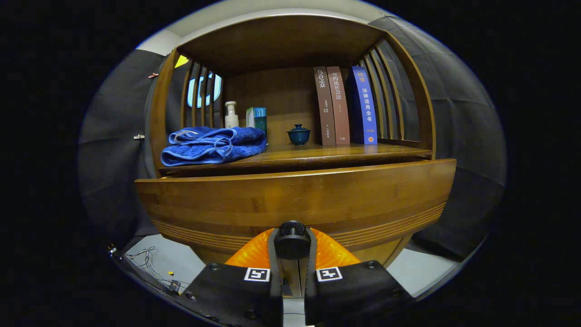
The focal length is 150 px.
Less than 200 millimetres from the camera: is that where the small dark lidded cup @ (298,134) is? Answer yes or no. no
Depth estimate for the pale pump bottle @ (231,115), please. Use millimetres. about 401 millimetres
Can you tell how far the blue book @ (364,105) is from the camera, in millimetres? about 322 millimetres
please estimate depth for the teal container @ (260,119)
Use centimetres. about 39.8 centimetres
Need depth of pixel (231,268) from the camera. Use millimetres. about 61 millimetres
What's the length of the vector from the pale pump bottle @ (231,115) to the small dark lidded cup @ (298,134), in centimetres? about 21.9 centimetres
